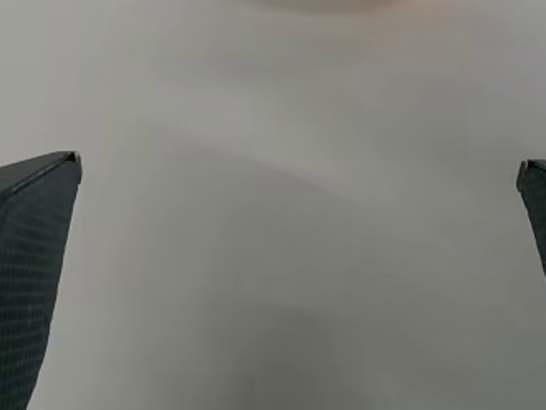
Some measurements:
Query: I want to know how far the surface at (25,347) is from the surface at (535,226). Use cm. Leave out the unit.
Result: 7.5
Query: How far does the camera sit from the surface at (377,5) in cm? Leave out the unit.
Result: 19.2
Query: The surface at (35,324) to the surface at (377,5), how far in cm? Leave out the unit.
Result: 14.5
